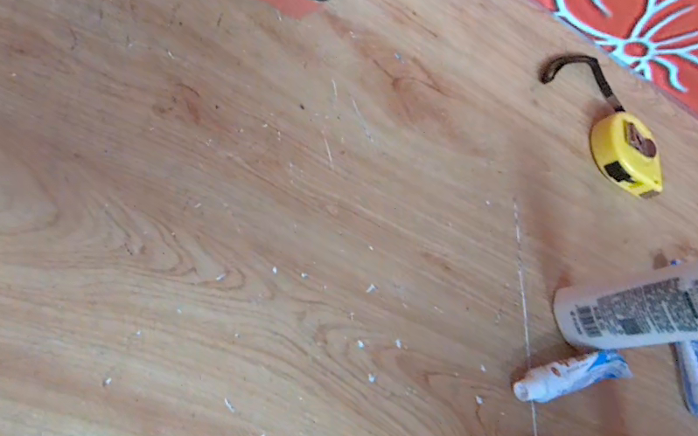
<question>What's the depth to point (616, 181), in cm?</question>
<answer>53.7 centimetres</answer>
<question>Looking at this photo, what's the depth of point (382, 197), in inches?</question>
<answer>15.1 inches</answer>
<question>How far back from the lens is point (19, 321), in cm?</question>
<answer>23.4 centimetres</answer>
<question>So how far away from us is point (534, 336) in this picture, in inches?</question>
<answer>17.0 inches</answer>
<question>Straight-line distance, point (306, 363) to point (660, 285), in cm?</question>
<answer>21.7 centimetres</answer>
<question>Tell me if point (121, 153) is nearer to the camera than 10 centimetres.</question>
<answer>No</answer>
